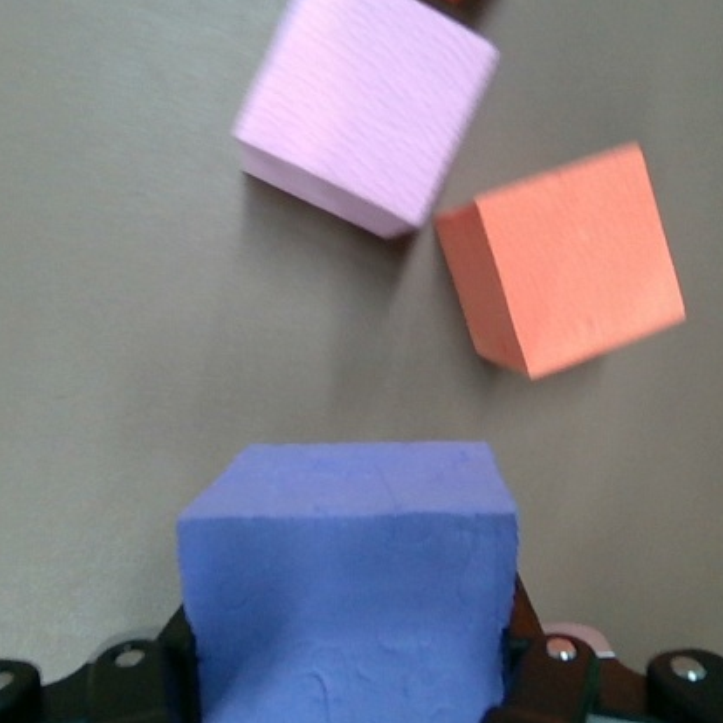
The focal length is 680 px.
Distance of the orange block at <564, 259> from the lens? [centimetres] Roughly 22.2 cm from the viewpoint.
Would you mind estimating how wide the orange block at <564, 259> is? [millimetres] 80 mm, roughly.
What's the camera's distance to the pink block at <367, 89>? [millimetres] 200 mm from the camera.
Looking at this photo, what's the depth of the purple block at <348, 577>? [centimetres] The purple block at <348, 577> sits about 12.1 cm away.
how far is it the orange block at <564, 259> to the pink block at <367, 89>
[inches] Approximately 3.3 in.
